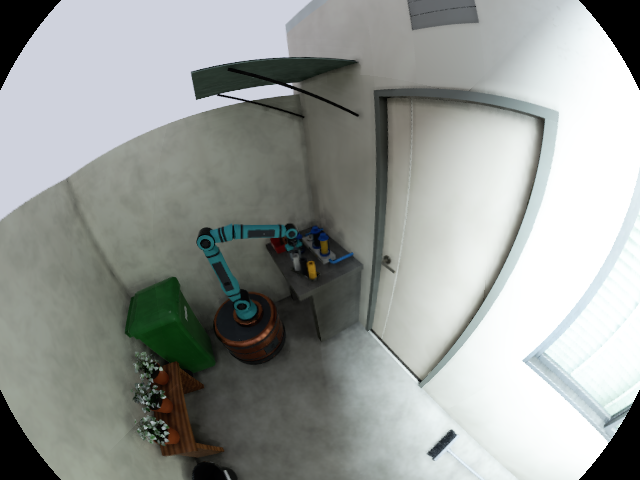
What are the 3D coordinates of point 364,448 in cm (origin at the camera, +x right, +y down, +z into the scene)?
(32.4, 152.0, 99.5)

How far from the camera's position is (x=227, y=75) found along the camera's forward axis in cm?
71.6

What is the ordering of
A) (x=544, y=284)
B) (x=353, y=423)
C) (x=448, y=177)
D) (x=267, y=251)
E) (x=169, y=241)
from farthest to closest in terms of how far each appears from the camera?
(x=267, y=251) > (x=169, y=241) > (x=353, y=423) > (x=448, y=177) > (x=544, y=284)

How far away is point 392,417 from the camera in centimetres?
117.2

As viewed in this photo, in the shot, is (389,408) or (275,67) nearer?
(275,67)

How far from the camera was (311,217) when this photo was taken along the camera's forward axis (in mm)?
2033

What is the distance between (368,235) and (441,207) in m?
0.589

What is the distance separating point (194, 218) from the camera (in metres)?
1.460

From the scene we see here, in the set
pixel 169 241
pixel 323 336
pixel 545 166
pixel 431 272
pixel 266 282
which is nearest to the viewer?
pixel 545 166

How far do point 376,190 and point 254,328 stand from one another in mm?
1348

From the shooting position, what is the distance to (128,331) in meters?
1.002

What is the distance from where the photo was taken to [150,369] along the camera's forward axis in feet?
3.024

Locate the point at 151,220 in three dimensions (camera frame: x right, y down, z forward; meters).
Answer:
(-1.286, -0.149, 1.266)

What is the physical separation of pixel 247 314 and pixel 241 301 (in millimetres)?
140

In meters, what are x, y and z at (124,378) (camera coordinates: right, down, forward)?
(-1.336, 0.946, 0.781)

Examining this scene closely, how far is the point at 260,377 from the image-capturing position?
1.569 m

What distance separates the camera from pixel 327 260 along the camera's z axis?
159.5 cm

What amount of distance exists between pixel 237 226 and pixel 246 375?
1.370m

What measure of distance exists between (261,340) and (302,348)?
1.637ft

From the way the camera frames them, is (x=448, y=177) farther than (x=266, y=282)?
No

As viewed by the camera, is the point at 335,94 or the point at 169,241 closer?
the point at 335,94

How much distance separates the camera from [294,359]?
171.7 cm

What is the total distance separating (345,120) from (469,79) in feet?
2.533
